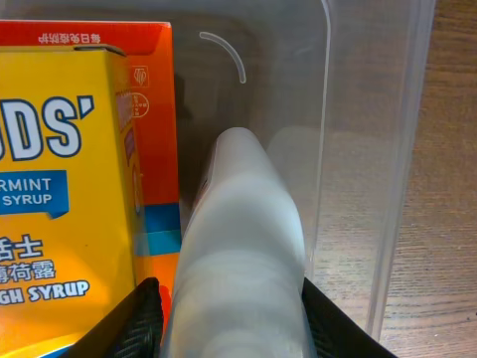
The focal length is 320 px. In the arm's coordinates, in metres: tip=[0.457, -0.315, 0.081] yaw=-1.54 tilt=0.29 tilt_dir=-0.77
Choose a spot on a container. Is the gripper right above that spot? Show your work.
Container: at (299, 70)
Spot straight below the gripper: (193, 202)
Error right in the picture ≈ 0.056 m
Error up in the picture ≈ 0.069 m
Picture right, in the arm's axes = (cos(yaw), sin(yaw)) = (cos(-1.54), sin(-1.54)) = (0.031, -1.000)
Picture up, in the arm's axes = (-sin(yaw), cos(yaw)) = (1.000, 0.031)
Move = error right × picture right + error up × picture up = 0.056 × (0.031, -1.000) + 0.069 × (1.000, 0.031) = (0.071, -0.054) m
Goal = tip + move = (0.457, -0.315) + (0.071, -0.054) = (0.528, -0.369) m
Distance to move = √(0.071² + (-0.054)²) = 0.089 m
Lined up (within 0.02 m)? 0.089 ≥ 0.02, so no
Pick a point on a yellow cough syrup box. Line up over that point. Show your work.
Yellow cough syrup box: at (27, 224)
Spot straight below the gripper: (193, 202)
Error right in the picture ≈ -0.049 m
Error up in the picture ≈ 0.027 m, after correcting for the viewing angle (in raw pixels, the point is below the landing spot)
Picture right, in the arm's axes = (cos(yaw), sin(yaw)) = (cos(-1.54), sin(-1.54)) = (0.031, -1.000)
Picture up, in the arm's axes = (-sin(yaw), cos(yaw)) = (1.000, 0.031)
Move = error right × picture right + error up × picture up = -0.049 × (0.031, -1.000) + 0.027 × (1.000, 0.031) = (0.025, 0.050) m
Goal = tip + move = (0.457, -0.315) + (0.025, 0.050) = (0.482, -0.265) m
Distance to move = √(0.025² + 0.050²) = 0.056 m
Already lined up (within 0.02 m)? 0.056 ≥ 0.02, so no
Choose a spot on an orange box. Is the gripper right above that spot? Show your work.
Orange box: at (142, 38)
Spot straight below the gripper: (193, 202)
Error right in the picture ≈ -0.021 m
Error up in the picture ≈ 0.076 m
Picture right, in the arm's axes = (cos(yaw), sin(yaw)) = (cos(-1.54), sin(-1.54)) = (0.031, -1.000)
Picture up, in the arm's axes = (-sin(yaw), cos(yaw)) = (1.000, 0.031)
Move = error right × picture right + error up × picture up = -0.021 × (0.031, -1.000) + 0.076 × (1.000, 0.031) = (0.075, 0.023) m
Goal = tip + move = (0.457, -0.315) + (0.075, 0.023) = (0.532, -0.292) m
Distance to move = √(0.075² + 0.023²) = 0.078 m
Lined up (within 0.02 m)? 0.078 ≥ 0.02, so no
